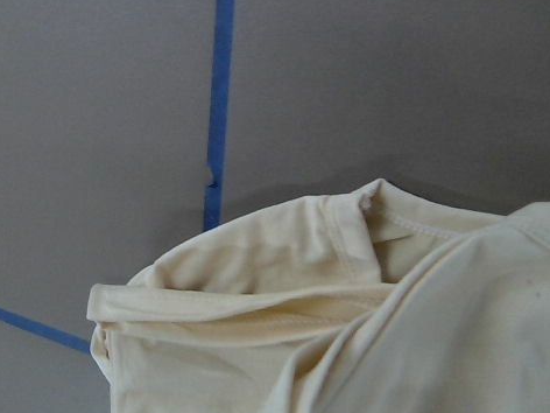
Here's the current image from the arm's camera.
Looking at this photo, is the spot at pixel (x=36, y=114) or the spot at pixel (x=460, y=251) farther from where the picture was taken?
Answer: The spot at pixel (x=36, y=114), by depth.
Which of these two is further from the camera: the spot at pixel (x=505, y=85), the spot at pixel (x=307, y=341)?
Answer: Farther: the spot at pixel (x=307, y=341)
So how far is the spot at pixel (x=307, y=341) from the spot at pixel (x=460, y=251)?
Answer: They're about 87 millimeters apart.
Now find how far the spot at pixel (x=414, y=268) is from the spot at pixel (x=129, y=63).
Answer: I'd say 180 millimeters.
